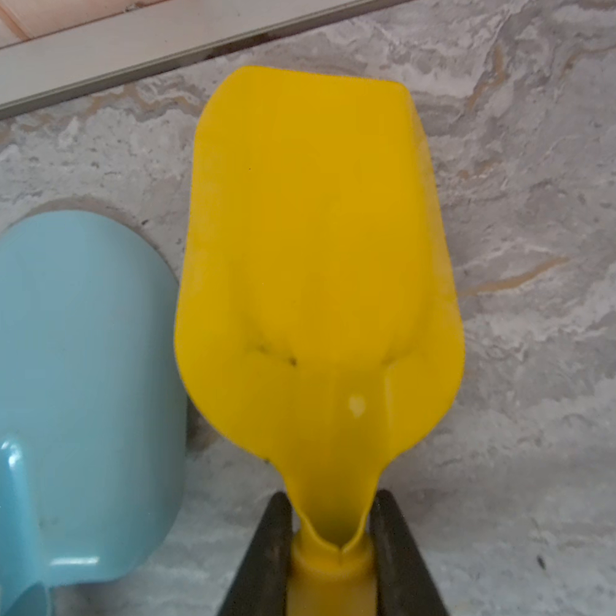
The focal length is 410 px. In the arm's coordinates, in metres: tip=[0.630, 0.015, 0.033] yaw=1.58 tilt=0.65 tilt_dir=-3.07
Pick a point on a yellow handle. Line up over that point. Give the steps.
Yellow handle: at (320, 588)
Going straight down, the gripper lands at: (338, 516)
Gap right in the picture ≈ -0.002 m
Gap up in the picture ≈ -0.004 m
Picture right, in the arm's axes = (cos(yaw), sin(yaw)) = (cos(1.58), sin(1.58)) = (-0.009, 1.000)
Picture up, in the arm's axes = (-sin(yaw), cos(yaw)) = (-1.000, -0.009)
Move = gap right · picture right + gap up · picture up = -0.002 · (-0.009, 1.000) + (-0.004) · (-1.000, -0.009) = (0.004, -0.002) m
New position = tip + move = (0.630, 0.015) + (0.004, -0.002) = (0.634, 0.013) m
Length of the move = √(0.004² + (-0.002)²) = 0.004 m
Lined up before moving (within 0.02 m)? 0.004 < 0.02, so yes
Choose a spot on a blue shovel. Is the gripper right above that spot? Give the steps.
Blue shovel: at (42, 465)
Going straight down, the gripper lands at: (338, 516)
Gap right in the picture ≈ -0.065 m
Gap up in the picture ≈ 0.011 m
Picture right, in the arm's axes = (cos(yaw), sin(yaw)) = (cos(1.58), sin(1.58)) = (-0.009, 1.000)
Picture up, in the arm's axes = (-sin(yaw), cos(yaw)) = (-1.000, -0.009)
Move = gap right · picture right + gap up · picture up = -0.065 · (-0.009, 1.000) + 0.011 · (-1.000, -0.009) = (-0.010, -0.065) m
New position = tip + move = (0.630, 0.015) + (-0.010, -0.065) = (0.620, -0.050) m
Length of the move = √((-0.010)² + (-0.065)²) = 0.066 m
Lined up (within 0.02 m)? 0.066 ≥ 0.02, so no
